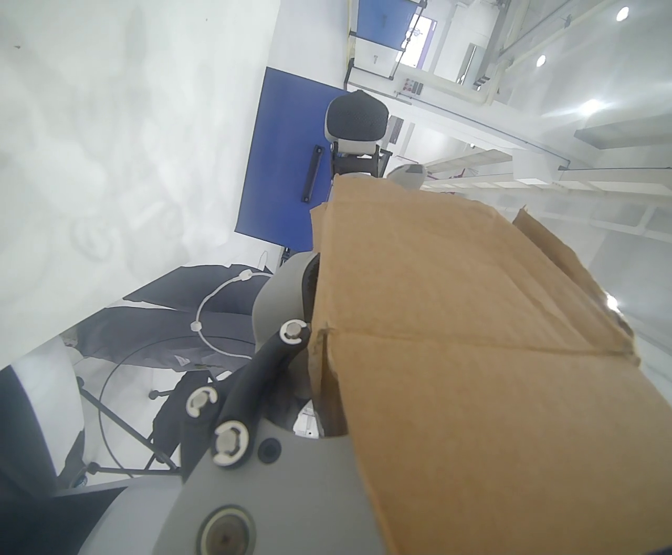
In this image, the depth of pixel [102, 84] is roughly 194 mm.
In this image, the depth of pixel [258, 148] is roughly 566 mm.
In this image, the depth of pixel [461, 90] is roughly 4702 mm.
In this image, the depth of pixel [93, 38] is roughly 170 mm.
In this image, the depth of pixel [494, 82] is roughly 4624 mm.
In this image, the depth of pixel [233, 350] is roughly 742 mm.
